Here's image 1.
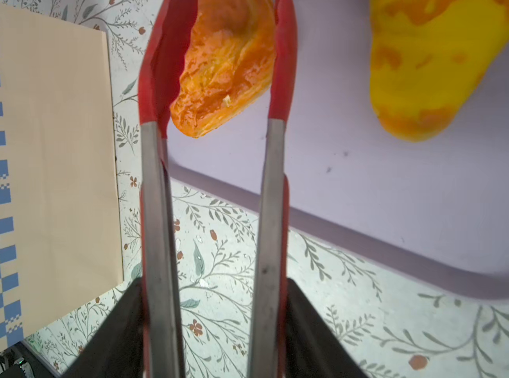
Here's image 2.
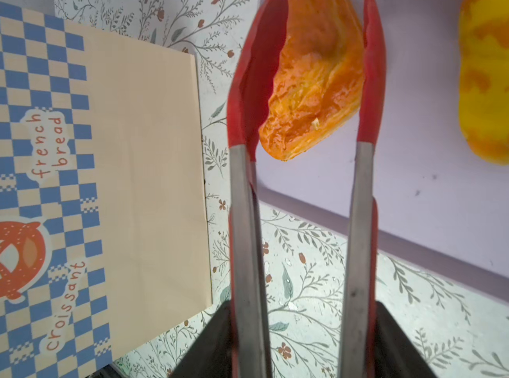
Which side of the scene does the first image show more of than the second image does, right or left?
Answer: Right
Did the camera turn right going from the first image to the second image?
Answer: No
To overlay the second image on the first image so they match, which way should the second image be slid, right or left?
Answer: Left
